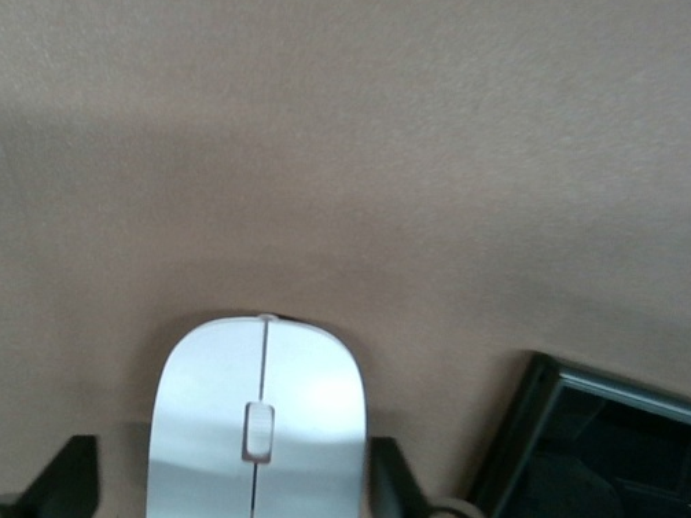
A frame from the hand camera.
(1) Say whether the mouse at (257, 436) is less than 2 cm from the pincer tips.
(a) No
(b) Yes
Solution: (a)
